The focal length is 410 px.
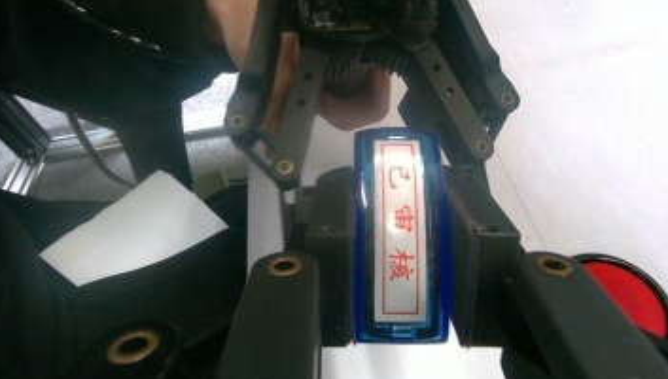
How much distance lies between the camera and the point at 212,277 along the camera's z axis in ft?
0.97

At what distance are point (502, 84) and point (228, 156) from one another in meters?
1.22

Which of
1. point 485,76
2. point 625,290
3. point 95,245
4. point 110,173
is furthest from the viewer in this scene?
point 110,173

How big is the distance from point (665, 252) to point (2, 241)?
428 millimetres

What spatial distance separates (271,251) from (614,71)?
0.35m

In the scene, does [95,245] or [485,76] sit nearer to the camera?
[485,76]

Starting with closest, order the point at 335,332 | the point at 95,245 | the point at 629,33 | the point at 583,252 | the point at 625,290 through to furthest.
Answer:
1. the point at 335,332
2. the point at 625,290
3. the point at 583,252
4. the point at 95,245
5. the point at 629,33

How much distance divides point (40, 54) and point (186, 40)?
11.9cm

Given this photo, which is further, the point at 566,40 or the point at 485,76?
the point at 566,40

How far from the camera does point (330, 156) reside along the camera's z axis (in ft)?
1.11

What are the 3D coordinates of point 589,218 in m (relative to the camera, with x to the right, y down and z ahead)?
(0.178, 0.021, 0.277)

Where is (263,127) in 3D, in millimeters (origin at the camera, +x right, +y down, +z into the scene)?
(-26, -23, 154)

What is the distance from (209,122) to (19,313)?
1.20m

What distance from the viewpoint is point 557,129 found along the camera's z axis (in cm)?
32.9

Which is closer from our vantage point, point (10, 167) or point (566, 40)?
point (566, 40)

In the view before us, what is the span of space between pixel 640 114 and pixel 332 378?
1.061 ft

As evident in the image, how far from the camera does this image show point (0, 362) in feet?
0.79

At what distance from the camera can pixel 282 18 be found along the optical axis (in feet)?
0.49

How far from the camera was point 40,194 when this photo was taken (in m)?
1.30

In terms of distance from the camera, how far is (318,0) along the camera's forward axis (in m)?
0.15

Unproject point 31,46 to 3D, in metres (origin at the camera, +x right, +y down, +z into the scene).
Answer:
(-0.212, -0.100, 0.296)

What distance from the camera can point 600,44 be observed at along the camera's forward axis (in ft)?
1.27

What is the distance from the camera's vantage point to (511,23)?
0.42 m
